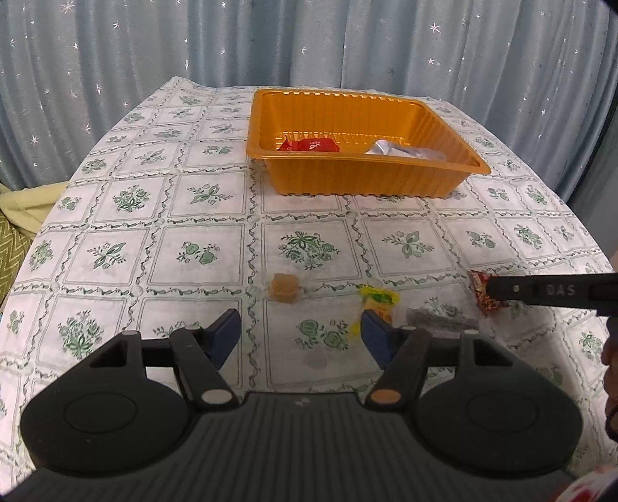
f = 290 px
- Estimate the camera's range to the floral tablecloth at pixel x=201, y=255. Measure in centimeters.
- The floral tablecloth at pixel x=201, y=255 has a depth from the camera of 25.0 centimeters.
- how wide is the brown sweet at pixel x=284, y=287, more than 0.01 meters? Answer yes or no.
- Yes
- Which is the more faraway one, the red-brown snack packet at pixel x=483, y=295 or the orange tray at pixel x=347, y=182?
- Comparing the red-brown snack packet at pixel x=483, y=295 with the orange tray at pixel x=347, y=182, the object at greater depth is the orange tray.
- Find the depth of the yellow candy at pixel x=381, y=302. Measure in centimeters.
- Measured from the camera, the yellow candy at pixel x=381, y=302 is 21.5 centimeters away.
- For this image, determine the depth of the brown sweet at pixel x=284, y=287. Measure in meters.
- Along the camera's viewing axis, the brown sweet at pixel x=284, y=287 is 0.221 meters out.
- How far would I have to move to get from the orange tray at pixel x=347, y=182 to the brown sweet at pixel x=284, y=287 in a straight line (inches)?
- The vector from the orange tray at pixel x=347, y=182 to the brown sweet at pixel x=284, y=287 has a length of 5.5 inches.
